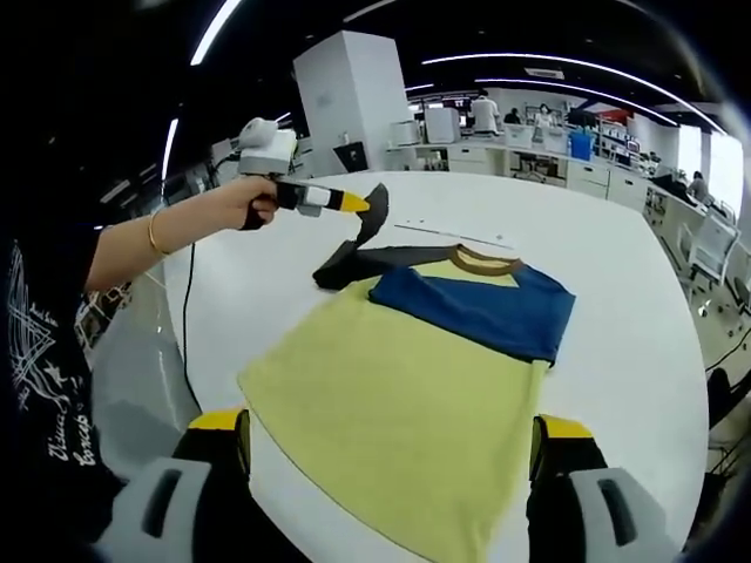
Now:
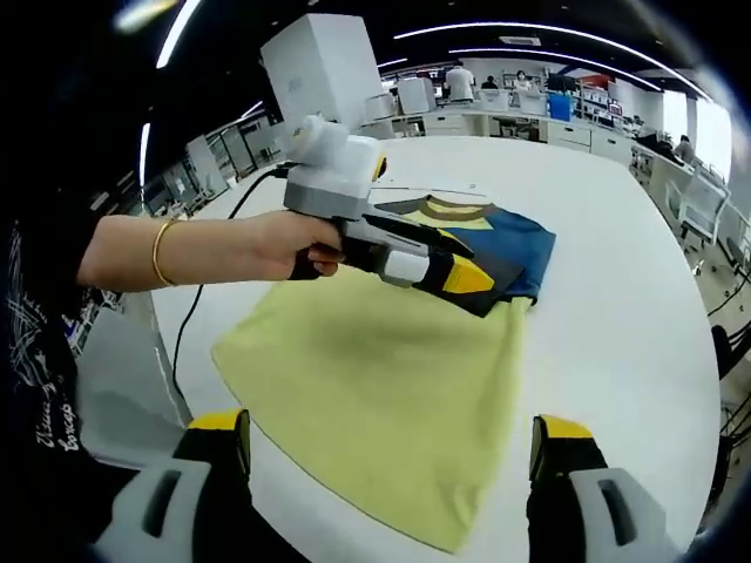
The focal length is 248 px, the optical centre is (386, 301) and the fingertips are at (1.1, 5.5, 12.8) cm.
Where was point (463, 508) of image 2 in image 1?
[475, 536]
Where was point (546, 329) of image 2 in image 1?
[561, 389]
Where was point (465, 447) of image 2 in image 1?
[481, 487]
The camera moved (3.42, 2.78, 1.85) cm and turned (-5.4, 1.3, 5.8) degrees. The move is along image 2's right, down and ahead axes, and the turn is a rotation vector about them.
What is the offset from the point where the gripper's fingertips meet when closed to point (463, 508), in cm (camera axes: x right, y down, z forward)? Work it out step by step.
Match in image 1: (475, 536)
Lens distortion: too large to triangulate
Estimated depth: about 12.4 cm
Right of the camera: about 5.4 cm
Down from the camera: about 14.7 cm
Offset = (right, down, depth) - fingertips = (5.4, 14.7, 12.4) - (1.1, 5.5, 12.8) = (4.3, 9.2, -0.4) cm
Between the fingers? no
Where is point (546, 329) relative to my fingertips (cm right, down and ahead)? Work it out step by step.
Match in image 1: (561, 389)
Lens distortion: too large to triangulate
Estimated depth: about 20.7 cm
Right of the camera: about 15.7 cm
Down from the camera: about 2.7 cm
Offset = (right, down, depth) - fingertips = (15.7, 2.7, 20.7) - (1.1, 5.5, 12.8) = (14.6, -2.8, 7.9) cm
Between the fingers? no
